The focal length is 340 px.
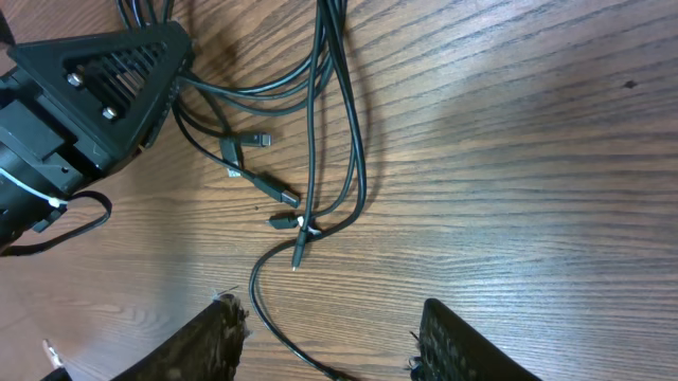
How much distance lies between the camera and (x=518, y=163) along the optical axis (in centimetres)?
18.0

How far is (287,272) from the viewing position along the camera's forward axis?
30.0cm

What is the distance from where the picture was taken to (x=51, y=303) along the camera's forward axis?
0.672 metres

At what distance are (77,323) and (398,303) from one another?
67.9cm

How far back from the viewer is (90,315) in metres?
0.589

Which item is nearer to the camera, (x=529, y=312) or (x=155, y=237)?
(x=529, y=312)

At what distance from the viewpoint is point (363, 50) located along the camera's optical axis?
0.197 m

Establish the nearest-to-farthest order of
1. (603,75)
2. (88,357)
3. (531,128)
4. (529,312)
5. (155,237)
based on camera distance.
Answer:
(603,75)
(531,128)
(529,312)
(155,237)
(88,357)

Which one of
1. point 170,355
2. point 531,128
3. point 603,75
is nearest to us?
point 170,355

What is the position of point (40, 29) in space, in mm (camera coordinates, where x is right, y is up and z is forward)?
(-295, 160, 341)

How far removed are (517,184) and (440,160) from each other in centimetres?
4.3

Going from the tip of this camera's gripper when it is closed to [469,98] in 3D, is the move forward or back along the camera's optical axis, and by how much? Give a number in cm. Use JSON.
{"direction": "forward", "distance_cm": 8.5}

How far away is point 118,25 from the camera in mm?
286

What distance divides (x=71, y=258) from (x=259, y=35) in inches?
20.49

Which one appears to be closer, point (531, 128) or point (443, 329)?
point (443, 329)

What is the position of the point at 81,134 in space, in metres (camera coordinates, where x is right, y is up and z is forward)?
(-0.127, 0.027, 0.170)

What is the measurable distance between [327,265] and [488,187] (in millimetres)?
137

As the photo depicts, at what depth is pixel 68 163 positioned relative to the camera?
16.8cm

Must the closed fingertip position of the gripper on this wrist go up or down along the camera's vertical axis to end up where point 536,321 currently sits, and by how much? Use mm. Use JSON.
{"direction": "down", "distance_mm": 46}

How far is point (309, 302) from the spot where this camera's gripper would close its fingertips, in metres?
0.217

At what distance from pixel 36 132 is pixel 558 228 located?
0.267 meters

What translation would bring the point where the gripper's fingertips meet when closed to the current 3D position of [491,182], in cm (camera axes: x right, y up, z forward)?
(8.7, 3.8, 9.6)

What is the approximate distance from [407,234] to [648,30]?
153mm

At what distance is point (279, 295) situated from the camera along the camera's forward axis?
318 mm

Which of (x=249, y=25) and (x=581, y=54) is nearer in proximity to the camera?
(x=581, y=54)

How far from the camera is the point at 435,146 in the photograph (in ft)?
0.648

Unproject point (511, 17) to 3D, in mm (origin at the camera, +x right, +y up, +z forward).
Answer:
(82, 80, 159)
